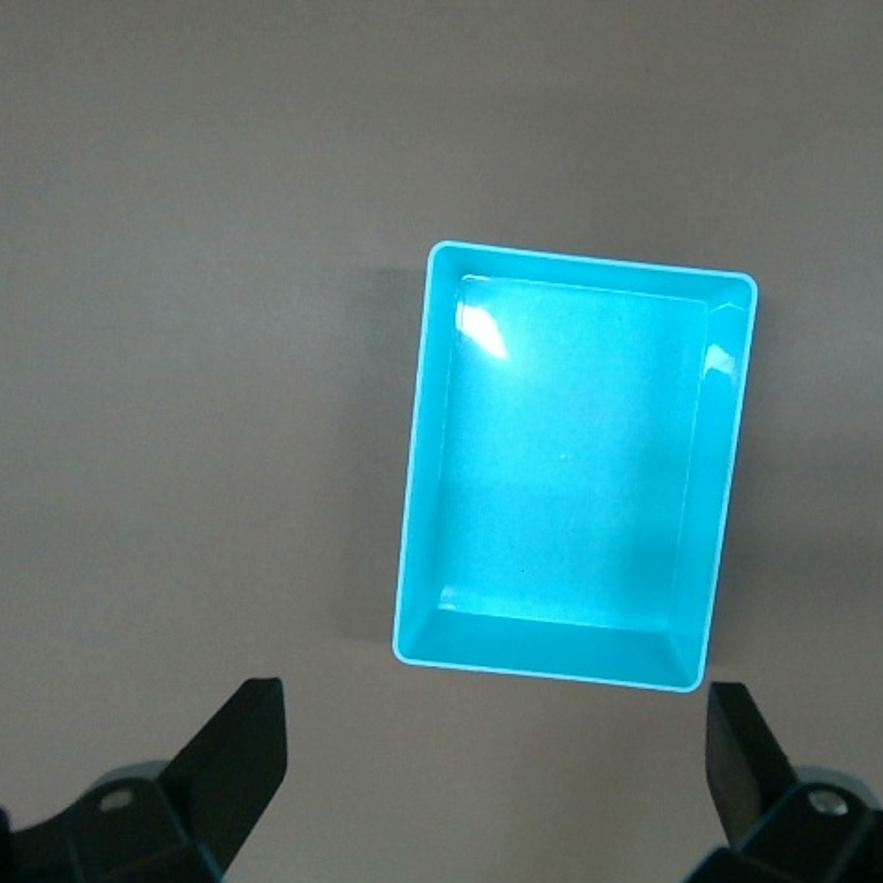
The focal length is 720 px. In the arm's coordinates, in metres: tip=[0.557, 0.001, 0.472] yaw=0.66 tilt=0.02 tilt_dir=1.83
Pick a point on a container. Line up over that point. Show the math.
Container: at (415, 556)
Where the gripper would land: (527, 483)
Offset right in the picture: about -0.089 m
Offset up in the picture: about -0.050 m
Picture right, in the arm's axes = (cos(yaw), sin(yaw)) = (cos(0.66), sin(0.66)) = (0.790, 0.613)
Picture up, in the arm's axes = (-sin(yaw), cos(yaw)) = (-0.613, 0.790)
Move = offset right * picture right + offset up * picture up = -0.089 * (0.790, 0.613) + (-0.050) * (-0.613, 0.790) = (-0.040, -0.094) m
Goal = tip + move = (0.557, 0.001) + (-0.040, -0.094) = (0.517, -0.093) m
Distance to move = sqrt((-0.040)^2 + (-0.094)^2) = 0.102 m
Already lined up (within 0.02 m)? 0.102 >= 0.02, so no
